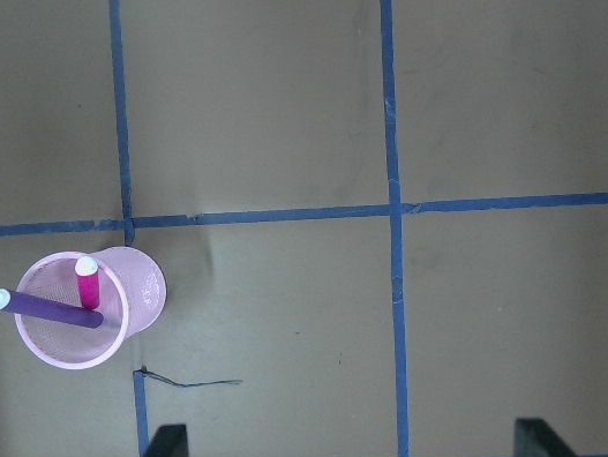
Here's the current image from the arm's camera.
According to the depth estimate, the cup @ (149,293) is 46.3 centimetres from the camera.
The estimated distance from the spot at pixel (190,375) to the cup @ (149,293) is 9.6 centimetres.
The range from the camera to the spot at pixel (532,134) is 47.3 centimetres.
